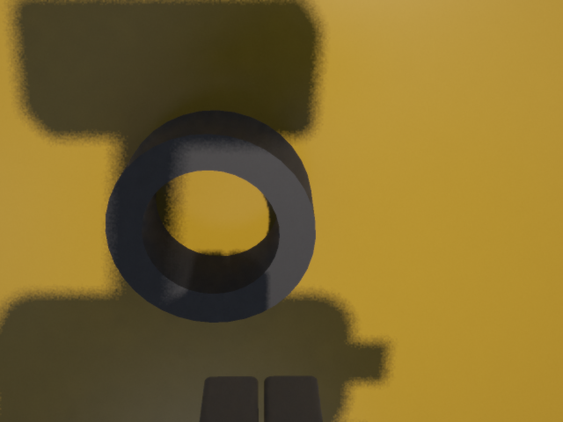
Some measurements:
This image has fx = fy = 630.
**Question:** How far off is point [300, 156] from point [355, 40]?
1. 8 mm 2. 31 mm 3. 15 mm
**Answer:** 2.

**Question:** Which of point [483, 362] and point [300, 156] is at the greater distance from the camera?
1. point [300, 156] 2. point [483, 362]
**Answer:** 2.

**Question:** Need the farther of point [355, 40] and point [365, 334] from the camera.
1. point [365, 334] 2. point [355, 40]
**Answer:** 1.

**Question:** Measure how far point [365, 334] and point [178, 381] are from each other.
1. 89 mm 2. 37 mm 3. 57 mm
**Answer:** 3.

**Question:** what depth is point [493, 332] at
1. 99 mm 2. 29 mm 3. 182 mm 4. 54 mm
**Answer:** 3.

